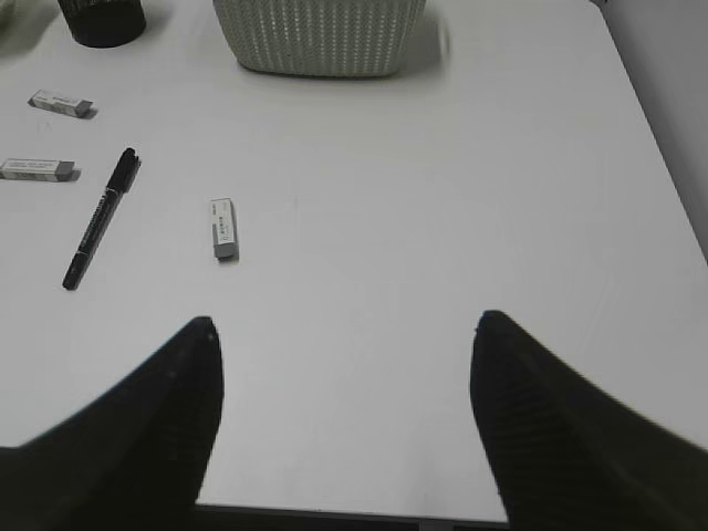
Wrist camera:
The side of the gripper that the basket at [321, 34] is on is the left.
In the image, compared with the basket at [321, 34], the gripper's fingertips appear lower.
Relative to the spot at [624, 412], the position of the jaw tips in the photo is higher.
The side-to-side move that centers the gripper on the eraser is 9.2 centimetres to the left.
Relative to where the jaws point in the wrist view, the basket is 4.2 centimetres up.
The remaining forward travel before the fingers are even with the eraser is 28.3 centimetres.
